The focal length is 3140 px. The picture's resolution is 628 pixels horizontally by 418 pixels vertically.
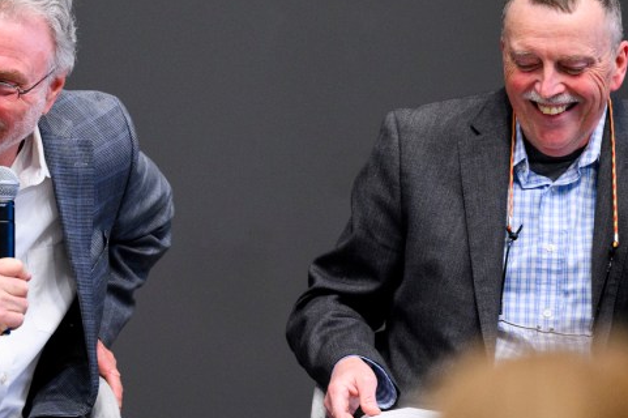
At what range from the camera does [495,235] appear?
6345 mm

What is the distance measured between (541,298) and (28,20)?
119cm

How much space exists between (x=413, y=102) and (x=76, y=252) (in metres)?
2.92

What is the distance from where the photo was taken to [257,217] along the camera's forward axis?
8944 mm

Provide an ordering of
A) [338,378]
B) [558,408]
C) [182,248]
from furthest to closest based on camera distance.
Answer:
[182,248] → [338,378] → [558,408]

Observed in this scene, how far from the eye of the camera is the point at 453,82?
888 cm

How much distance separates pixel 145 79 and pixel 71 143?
253 cm

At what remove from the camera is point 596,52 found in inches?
251

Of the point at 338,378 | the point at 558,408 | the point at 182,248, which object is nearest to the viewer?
the point at 558,408

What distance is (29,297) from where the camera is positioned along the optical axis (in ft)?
20.1

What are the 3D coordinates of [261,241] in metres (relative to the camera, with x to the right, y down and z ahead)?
(-0.15, 0.09, 8.95)

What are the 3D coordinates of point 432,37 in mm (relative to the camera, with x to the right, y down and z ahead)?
(334, -483, 8853)

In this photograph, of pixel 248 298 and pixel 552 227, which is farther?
pixel 248 298

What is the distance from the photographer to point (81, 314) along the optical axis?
609 centimetres

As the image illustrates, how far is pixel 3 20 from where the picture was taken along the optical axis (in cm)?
592

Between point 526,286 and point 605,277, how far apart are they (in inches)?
6.9

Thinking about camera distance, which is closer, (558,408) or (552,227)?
(558,408)

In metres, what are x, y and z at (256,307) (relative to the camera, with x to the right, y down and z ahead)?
(-0.16, 0.28, 8.98)

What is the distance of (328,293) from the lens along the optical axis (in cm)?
666

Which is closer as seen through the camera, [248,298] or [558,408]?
[558,408]

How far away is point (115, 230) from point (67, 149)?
44 cm

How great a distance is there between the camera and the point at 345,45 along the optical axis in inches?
348

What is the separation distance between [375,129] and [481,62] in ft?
1.17
